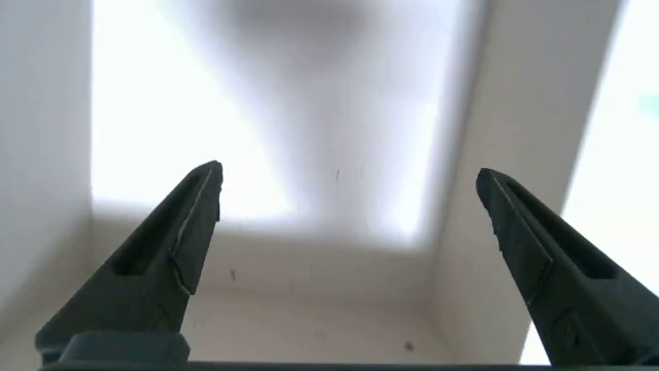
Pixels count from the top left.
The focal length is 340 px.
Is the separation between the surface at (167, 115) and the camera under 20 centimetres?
No.

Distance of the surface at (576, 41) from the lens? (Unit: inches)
About 7.5 inches from the camera.

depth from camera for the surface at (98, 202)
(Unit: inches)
It's 11.7 inches away.

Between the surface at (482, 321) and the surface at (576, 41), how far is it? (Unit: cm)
I get 19.5 centimetres.

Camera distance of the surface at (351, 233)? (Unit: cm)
The surface at (351, 233) sits about 32.6 centimetres away.

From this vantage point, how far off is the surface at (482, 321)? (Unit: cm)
Close to 25.1 centimetres.

